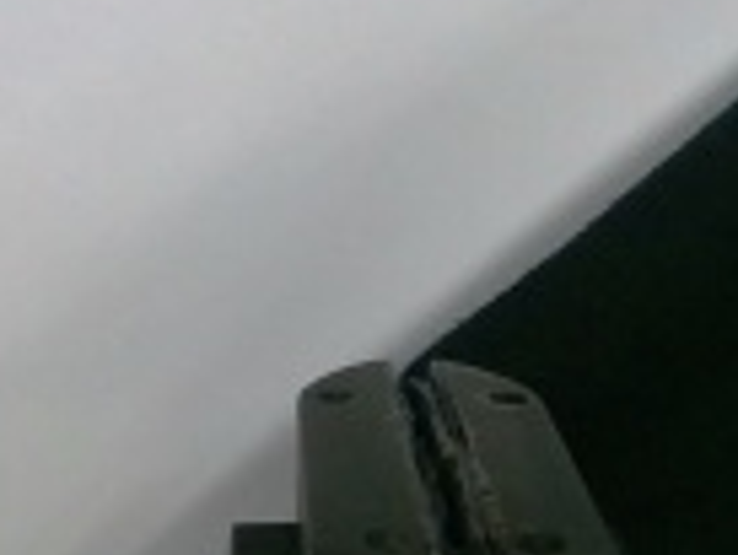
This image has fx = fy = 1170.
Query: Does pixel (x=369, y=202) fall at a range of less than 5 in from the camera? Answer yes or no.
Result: No.
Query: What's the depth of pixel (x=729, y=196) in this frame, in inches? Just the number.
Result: 6.9
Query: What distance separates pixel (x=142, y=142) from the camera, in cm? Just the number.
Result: 18.8
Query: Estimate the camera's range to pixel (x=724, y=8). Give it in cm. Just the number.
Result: 19.2
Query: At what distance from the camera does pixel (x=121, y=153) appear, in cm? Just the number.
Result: 18.7
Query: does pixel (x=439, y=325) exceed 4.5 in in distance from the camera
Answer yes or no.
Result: Yes.
